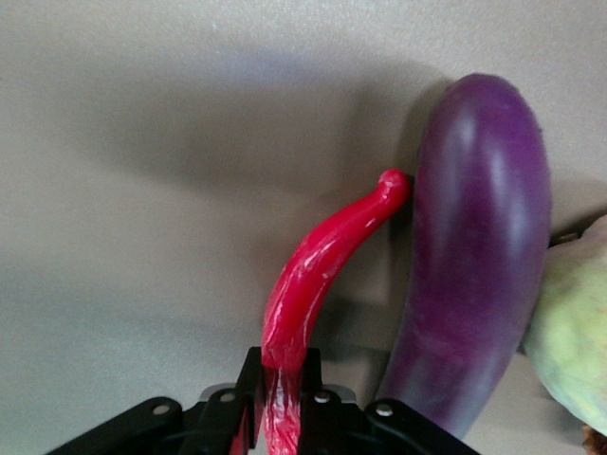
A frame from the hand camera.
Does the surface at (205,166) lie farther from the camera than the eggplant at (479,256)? yes
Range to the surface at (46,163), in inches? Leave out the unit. 4.7
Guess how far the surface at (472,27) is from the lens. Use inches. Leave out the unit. 4.1
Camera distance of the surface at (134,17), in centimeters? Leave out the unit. 10.1
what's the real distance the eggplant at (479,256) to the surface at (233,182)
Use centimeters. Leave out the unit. 8.0
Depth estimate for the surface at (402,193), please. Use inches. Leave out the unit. 4.9
